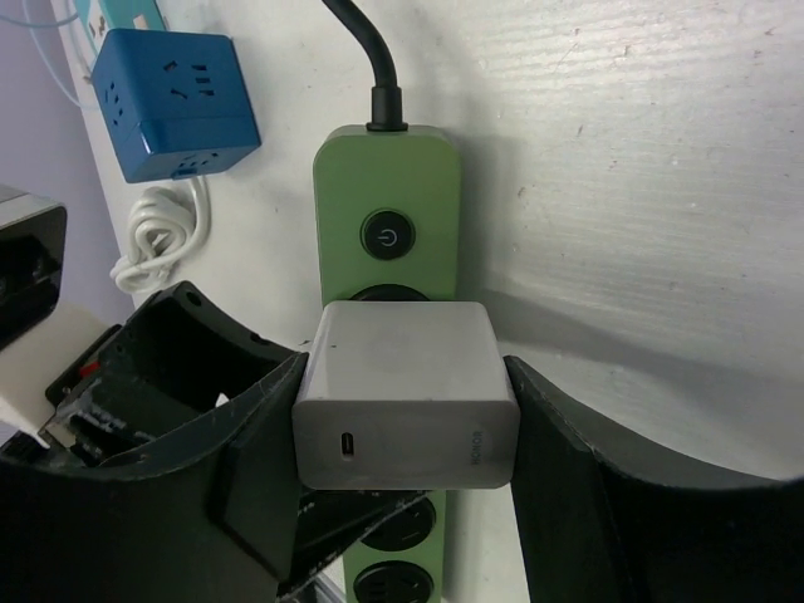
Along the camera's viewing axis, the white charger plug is 11.6 cm out.
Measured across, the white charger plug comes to 5.1 cm.
